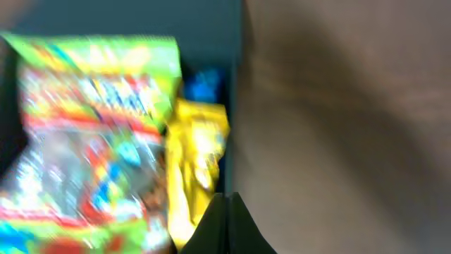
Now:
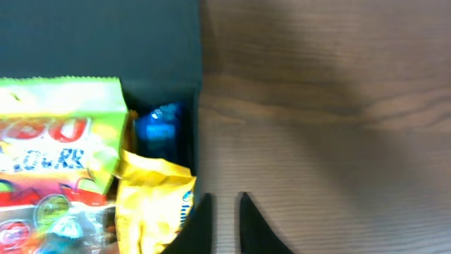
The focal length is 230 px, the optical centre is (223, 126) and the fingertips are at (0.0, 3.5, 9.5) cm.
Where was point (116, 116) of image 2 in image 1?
[172, 73]
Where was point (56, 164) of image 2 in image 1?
[127, 104]
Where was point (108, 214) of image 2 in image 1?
[160, 151]
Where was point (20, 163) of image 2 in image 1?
[105, 101]
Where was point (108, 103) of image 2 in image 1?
[166, 61]
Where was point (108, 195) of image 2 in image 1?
[161, 135]
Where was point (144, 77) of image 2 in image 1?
[195, 42]
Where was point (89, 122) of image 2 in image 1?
[152, 76]
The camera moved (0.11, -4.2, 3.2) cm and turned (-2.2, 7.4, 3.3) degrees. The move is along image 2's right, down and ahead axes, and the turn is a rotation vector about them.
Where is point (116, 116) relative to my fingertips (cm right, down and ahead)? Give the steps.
In image 1: (172, 73)
Lens distortion: small
Without the rotation = (172, 73) rotated by (2.2, -7.4, -3.3) degrees = (136, 65)
Parallax in y = 65 - 116 = -51 px
Pixels from centre = 65 - 126 = -61 px
Depth = (focal length × move down - pixels from centre × move ahead) / parallax = (230 × (-4.2) - (-61) × 3.2) / (-51) = (-966 - (-195.2)) / (-51) = -770.8 / (-51) = 15.1 cm
Right of the camera = (x - centre x) × depth / focal length = (116 - 223) × 15.1 / 230 = -7.0 cm
Down from the camera = (y - centre y) × depth / focal length = (116 - 126) × 15.1 / 230 = -0.7 cm
From the fingertips = (right, down, depth) - fingertips = (-7.0, -0.7, 15.1) - (0.0, 3.5, 9.5) = (-7.0, -4.2, 5.6) cm
Would closing now pinch that exact spot? no
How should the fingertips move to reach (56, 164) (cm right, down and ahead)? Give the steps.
In image 1: (127, 104)
Lens distortion: small
Without the rotation = (127, 104) rotated by (2.2, -7.4, -3.3) degrees = (88, 100)
Parallax in y = 100 - 164 = -64 px
Pixels from centre = 100 - 126 = -26 px
Depth = (focal length × move down - pixels from centre × move ahead) / parallax = (230 × (-4.2) - (-26) × 3.2) / (-64) = (-966 - (-83.2)) / (-64) = -882.8 / (-64) = 13.8 cm
Right of the camera ≈ -10.2 cm
Down from the camera ≈ 2.3 cm
From the fingertips = (right, down, depth) - fingertips = (-10.2, 2.3, 13.8) - (0.0, 3.5, 9.5) = (-10.2, -1.2, 4.3) cm
Would closing now pinch that exact spot? no
